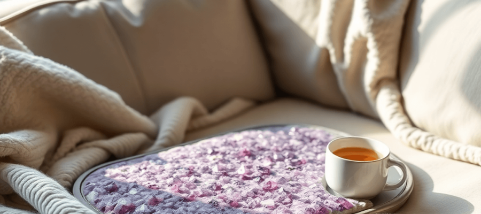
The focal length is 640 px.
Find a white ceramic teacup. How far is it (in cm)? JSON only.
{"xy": [360, 170], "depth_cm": 81.1}
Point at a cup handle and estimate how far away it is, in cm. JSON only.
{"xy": [402, 179], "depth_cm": 85.0}
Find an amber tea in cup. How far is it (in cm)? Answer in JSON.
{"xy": [356, 153], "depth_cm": 86.1}
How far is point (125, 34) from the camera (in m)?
1.110
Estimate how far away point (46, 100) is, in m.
0.976
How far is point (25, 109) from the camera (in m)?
0.944
